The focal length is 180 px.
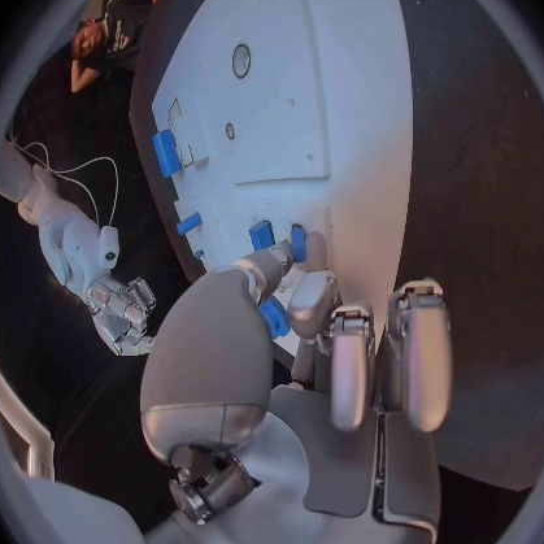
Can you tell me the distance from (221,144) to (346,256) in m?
0.147

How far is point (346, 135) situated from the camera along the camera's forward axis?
90 millimetres

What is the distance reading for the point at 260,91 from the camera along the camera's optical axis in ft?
0.347

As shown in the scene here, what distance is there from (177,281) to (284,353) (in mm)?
1009

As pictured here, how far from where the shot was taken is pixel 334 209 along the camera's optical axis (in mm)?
119

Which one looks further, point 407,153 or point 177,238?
point 177,238

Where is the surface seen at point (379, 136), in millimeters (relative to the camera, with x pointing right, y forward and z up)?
(58, 77, 62)

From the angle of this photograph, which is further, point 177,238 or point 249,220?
point 177,238

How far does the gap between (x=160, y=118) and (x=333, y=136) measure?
1.043 feet

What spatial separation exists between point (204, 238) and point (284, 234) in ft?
0.627

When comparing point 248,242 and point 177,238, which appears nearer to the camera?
point 248,242

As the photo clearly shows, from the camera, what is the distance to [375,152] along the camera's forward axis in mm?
83

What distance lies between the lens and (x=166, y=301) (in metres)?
1.042

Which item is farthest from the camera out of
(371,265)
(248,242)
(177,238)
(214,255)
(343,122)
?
(177,238)

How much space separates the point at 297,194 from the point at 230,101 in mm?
92

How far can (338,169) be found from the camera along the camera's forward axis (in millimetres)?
103

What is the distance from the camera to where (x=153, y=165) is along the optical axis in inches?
15.23

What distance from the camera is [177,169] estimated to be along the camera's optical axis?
24.3 cm

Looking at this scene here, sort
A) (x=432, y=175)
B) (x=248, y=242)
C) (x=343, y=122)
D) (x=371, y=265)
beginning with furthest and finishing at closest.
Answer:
(x=248, y=242) > (x=371, y=265) > (x=343, y=122) > (x=432, y=175)

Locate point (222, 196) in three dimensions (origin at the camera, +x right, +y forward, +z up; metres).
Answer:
(-0.062, 0.211, 0.075)

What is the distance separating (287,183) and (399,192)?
83 mm

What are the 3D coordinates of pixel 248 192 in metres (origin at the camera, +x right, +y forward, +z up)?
(-0.024, 0.174, 0.064)

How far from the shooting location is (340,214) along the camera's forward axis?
118mm
